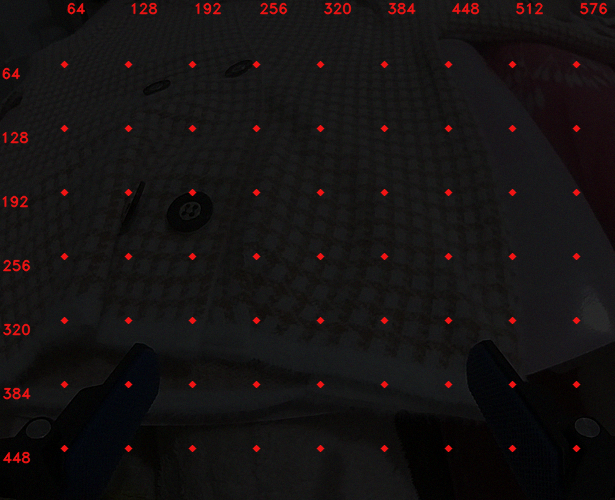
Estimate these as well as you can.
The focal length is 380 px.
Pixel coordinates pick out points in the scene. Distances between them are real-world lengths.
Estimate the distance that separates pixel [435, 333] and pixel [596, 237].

approx 15.0 centimeters

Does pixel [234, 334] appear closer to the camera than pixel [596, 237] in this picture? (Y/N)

Y

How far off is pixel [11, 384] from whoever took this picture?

About 15.7 centimeters.

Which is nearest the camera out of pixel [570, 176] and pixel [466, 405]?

Pixel [466, 405] is the nearer one.

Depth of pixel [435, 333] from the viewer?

Roughly 16.7 centimeters.

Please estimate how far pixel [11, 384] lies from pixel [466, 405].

Somewhere around 23.7 centimeters.

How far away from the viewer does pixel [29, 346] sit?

That's 16.2 centimeters.

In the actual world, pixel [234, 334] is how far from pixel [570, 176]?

Around 26.3 centimeters, point to point.

